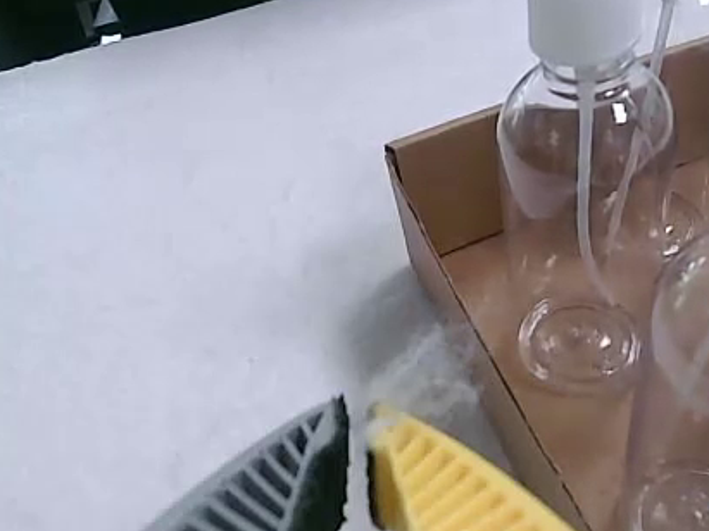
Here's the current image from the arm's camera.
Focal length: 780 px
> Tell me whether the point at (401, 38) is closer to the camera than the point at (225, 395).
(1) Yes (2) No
2
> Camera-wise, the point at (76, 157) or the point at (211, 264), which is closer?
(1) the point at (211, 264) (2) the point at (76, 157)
1
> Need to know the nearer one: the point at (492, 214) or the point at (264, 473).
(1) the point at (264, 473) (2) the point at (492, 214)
1
